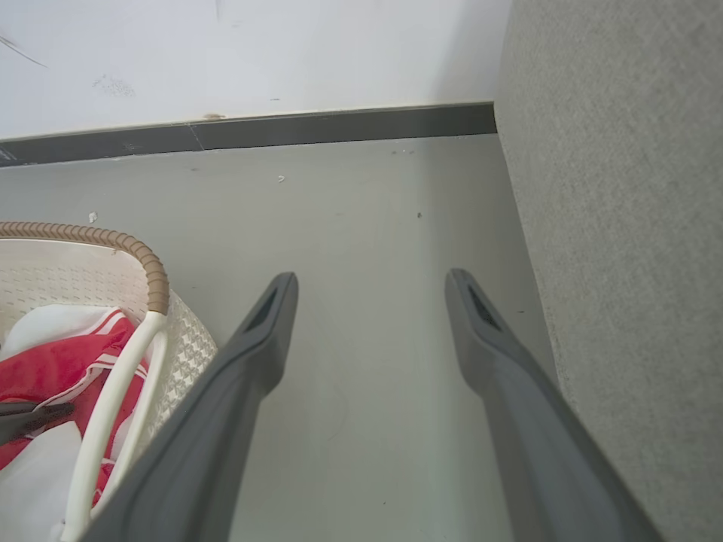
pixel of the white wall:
(170, 59)
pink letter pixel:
Not in the image
